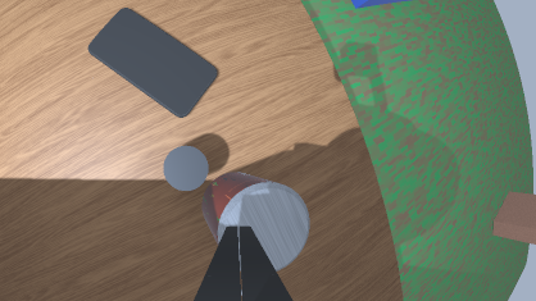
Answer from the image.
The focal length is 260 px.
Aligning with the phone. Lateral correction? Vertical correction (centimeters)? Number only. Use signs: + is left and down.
(8.6, -7.0)
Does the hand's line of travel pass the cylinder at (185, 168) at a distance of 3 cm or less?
no
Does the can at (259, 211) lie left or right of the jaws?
right
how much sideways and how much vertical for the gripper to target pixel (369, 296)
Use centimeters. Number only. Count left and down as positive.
(-22.2, 27.4)
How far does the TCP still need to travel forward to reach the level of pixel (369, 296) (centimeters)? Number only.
13.6
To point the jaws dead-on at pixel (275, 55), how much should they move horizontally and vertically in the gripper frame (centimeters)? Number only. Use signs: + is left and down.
(-5.2, -7.4)
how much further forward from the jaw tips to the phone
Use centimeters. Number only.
18.9
